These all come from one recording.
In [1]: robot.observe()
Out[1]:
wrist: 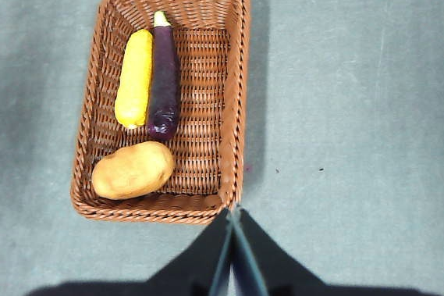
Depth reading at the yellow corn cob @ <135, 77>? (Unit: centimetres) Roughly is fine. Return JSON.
{"value_cm": 43}
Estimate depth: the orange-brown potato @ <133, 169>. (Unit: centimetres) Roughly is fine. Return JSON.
{"value_cm": 39}
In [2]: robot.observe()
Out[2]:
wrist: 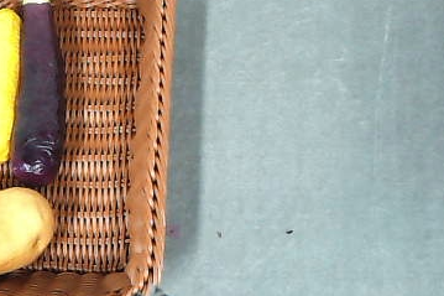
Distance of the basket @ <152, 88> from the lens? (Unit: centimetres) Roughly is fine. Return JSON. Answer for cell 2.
{"value_cm": 40}
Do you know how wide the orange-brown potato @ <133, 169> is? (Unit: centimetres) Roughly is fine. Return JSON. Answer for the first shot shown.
{"value_cm": 6}
